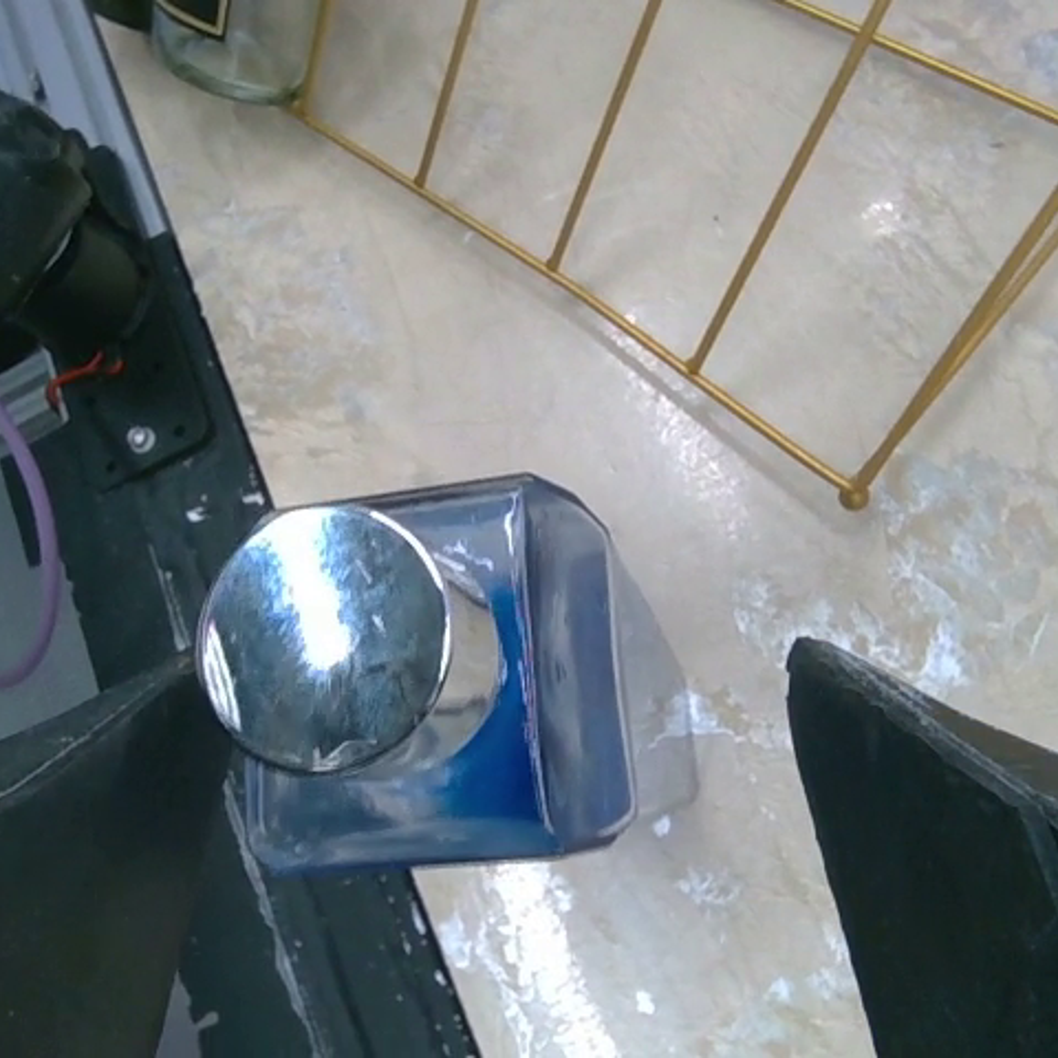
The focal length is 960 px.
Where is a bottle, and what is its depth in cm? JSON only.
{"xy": [228, 42], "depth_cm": 47.0}
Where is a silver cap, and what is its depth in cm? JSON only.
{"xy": [325, 649], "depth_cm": 11.3}
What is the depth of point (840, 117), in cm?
45.2
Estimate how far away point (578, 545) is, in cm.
16.3
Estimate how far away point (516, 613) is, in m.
0.14
